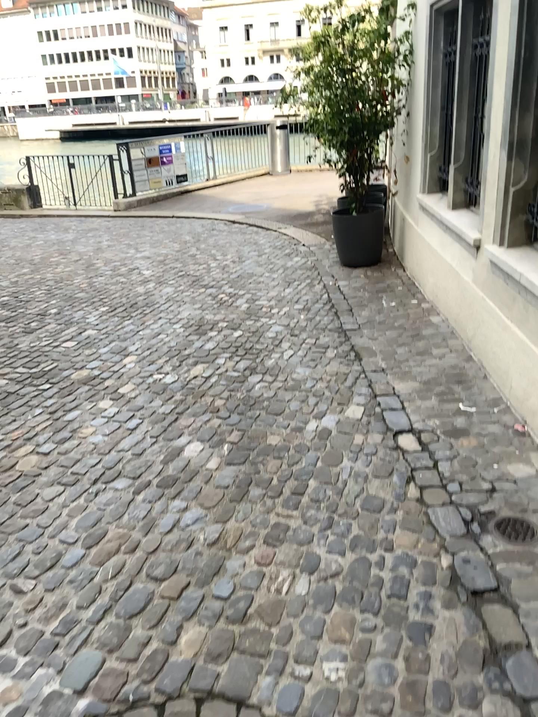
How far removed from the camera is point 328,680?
5.33ft

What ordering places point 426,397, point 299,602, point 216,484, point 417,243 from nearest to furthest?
point 299,602, point 216,484, point 426,397, point 417,243

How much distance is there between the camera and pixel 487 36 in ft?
12.0

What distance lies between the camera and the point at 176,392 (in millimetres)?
3367

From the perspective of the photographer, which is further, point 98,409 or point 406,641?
point 98,409

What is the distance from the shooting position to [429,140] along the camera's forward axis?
4.82m

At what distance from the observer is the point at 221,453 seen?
2.75 m

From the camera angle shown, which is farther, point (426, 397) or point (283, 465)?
point (426, 397)

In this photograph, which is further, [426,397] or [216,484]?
[426,397]

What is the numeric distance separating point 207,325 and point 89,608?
2.67m

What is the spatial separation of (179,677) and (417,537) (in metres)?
0.96

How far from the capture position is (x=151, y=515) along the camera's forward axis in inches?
92.6

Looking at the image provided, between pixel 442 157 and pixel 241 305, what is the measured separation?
190 cm

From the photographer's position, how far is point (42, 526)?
2.31 m

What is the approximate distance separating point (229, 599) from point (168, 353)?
7.25ft

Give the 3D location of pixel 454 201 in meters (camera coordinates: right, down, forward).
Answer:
(1.32, -1.05, 4.21)

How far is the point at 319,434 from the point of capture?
2881 mm

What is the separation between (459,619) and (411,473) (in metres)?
0.79

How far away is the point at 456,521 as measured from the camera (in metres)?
2.22

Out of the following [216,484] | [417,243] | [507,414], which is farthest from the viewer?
[417,243]

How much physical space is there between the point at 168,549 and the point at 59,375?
1853 mm

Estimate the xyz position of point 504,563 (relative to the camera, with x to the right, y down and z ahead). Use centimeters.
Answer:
(80, 72, 201)

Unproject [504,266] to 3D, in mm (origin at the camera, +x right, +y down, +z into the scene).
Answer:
(1219, -436, 3068)
